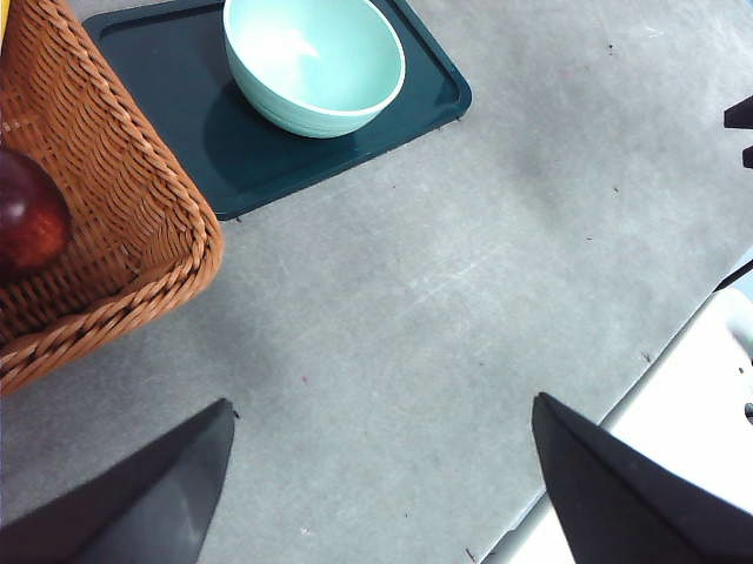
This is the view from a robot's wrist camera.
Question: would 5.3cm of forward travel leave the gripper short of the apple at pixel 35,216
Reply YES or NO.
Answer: YES

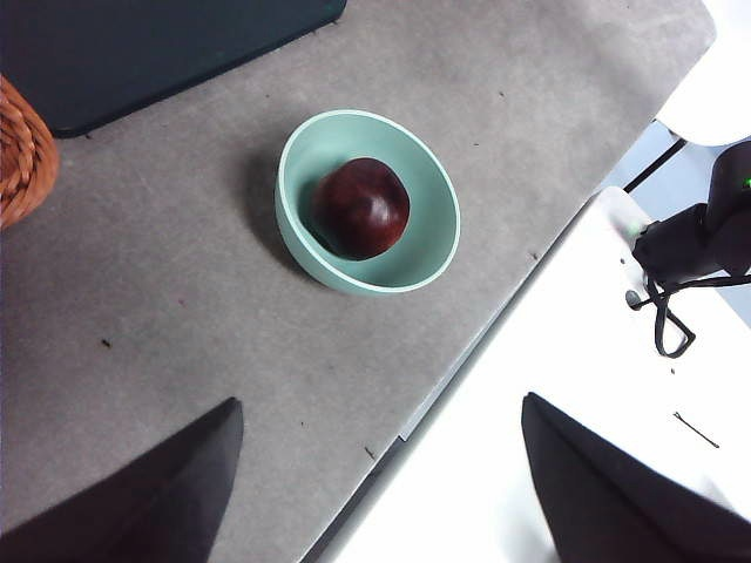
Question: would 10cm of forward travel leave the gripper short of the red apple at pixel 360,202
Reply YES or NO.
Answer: YES

